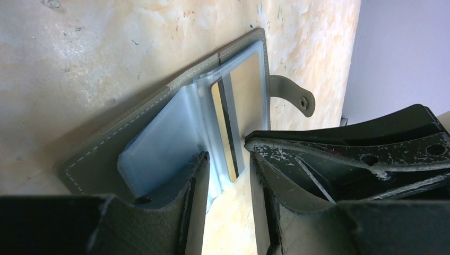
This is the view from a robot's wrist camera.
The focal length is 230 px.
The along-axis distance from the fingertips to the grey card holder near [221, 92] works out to 3 centimetres.
